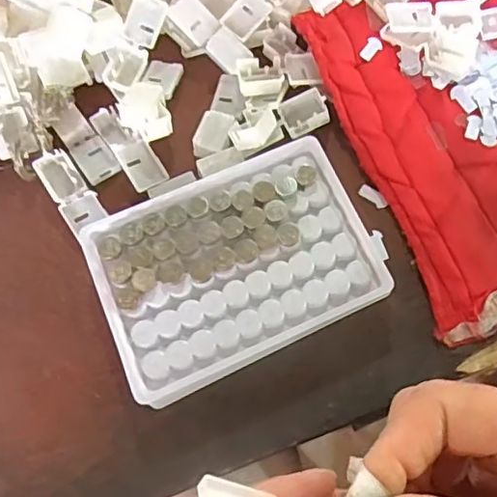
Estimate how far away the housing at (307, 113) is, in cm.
33.0
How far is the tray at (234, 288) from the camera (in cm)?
29.1
